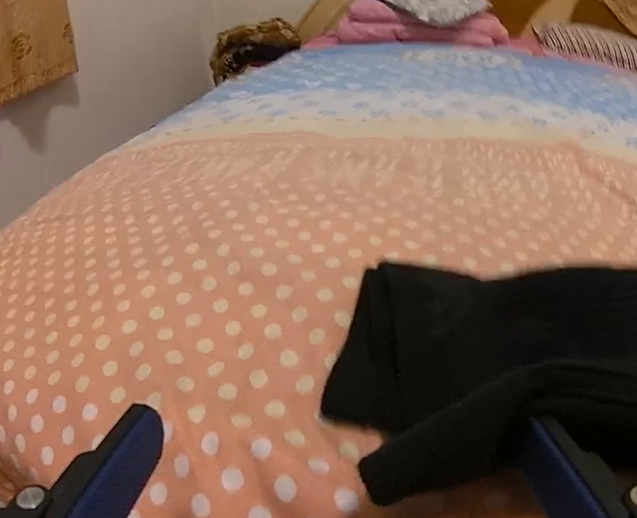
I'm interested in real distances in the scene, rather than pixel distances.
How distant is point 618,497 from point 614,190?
1.145 feet

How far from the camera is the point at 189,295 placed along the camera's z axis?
0.238 meters

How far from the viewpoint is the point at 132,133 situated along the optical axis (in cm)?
148.4

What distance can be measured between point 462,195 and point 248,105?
0.419 meters

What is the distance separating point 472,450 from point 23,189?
138.5 cm

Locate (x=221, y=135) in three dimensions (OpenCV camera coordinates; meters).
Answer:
(-0.121, -0.154, 0.496)

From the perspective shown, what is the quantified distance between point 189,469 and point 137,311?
0.112 m

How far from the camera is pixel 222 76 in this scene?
1597mm

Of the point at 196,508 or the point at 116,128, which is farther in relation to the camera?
the point at 116,128

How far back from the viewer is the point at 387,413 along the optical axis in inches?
6.23

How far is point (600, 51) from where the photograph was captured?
45.36 inches

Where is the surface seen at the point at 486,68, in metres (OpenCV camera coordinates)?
(0.376, -0.440, 0.828)

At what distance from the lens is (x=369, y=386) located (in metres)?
0.169

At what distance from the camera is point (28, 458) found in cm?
15.5

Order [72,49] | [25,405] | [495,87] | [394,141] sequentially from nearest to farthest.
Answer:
[25,405] → [394,141] → [495,87] → [72,49]

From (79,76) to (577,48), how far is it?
1776 millimetres

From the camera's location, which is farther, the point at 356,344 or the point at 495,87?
the point at 495,87

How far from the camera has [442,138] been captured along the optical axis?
42.8cm

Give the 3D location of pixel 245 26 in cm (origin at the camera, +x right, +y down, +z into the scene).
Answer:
(-30.7, -97.3, 153.9)

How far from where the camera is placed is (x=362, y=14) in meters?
1.236

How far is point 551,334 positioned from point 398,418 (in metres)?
0.087

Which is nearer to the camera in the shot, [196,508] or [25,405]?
[196,508]

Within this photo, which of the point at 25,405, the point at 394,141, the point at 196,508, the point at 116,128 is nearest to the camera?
the point at 196,508
